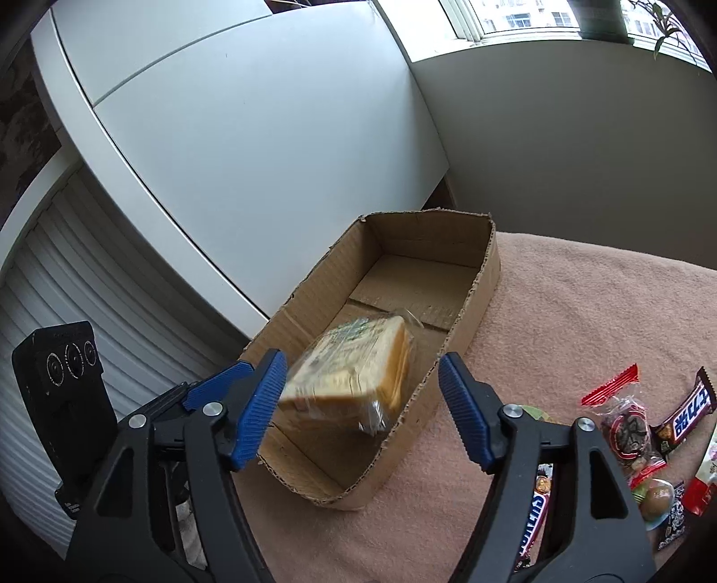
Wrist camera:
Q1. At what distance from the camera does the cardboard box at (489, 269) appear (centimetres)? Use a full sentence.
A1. Along the camera's viewing axis, the cardboard box at (489, 269) is 19.8 centimetres out.

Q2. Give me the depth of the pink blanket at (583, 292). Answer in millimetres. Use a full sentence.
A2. The camera sees the pink blanket at (583, 292) at a depth of 186 millimetres.

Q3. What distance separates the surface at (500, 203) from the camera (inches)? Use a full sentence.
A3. From the lens, the surface at (500, 203) is about 26.5 inches away.

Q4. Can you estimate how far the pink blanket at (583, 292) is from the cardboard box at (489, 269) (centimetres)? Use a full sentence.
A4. The straight-line distance between the cardboard box at (489, 269) and the pink blanket at (583, 292) is 10.0 centimetres.

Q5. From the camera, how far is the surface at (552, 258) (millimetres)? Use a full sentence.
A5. Relative to the camera, the surface at (552, 258) sits at a depth of 224 millimetres.

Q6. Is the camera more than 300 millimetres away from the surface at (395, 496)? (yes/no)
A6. No

